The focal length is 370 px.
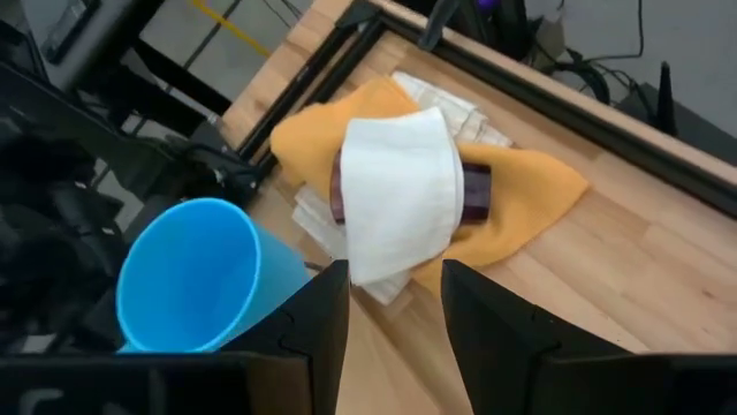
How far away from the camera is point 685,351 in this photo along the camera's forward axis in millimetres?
315

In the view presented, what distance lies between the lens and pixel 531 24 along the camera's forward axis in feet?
3.78

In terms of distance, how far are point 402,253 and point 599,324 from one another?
0.637ft

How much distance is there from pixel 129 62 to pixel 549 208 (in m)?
0.91

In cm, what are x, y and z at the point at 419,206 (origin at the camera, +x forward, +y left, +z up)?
(36.0, -5.2, 0.3)

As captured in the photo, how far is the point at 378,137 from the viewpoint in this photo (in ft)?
1.35

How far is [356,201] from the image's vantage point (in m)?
0.37

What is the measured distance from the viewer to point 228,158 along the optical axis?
0.58m

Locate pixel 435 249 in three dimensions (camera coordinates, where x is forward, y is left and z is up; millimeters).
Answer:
(380, -72, -40)

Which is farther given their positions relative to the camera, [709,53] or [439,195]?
[709,53]

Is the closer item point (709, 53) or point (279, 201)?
point (279, 201)

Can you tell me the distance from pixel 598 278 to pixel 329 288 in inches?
14.20

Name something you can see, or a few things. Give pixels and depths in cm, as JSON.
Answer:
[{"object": "white cloth", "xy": [399, 189], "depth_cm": 36.5}, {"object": "purple tumbler", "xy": [466, 183], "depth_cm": 36.5}, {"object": "yellow cloth", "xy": [524, 189], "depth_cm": 39.2}]

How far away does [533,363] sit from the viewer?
0.200ft

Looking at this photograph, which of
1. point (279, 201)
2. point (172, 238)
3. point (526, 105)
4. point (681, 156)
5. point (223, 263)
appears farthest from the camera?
point (279, 201)

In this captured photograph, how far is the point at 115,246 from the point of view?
0.27 metres

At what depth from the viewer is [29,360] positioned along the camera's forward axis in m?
0.04

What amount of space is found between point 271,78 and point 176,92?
93.3 cm
